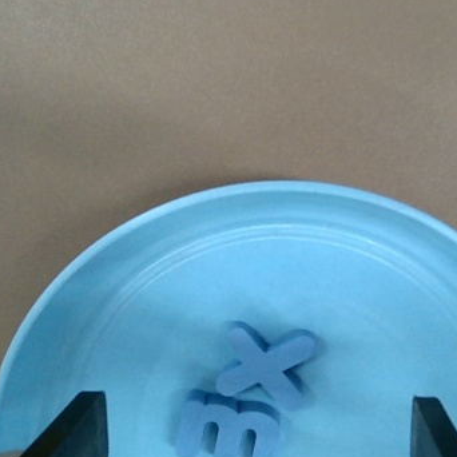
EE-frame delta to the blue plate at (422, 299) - Right 57 mm, up 34 mm and forward 23 mm.
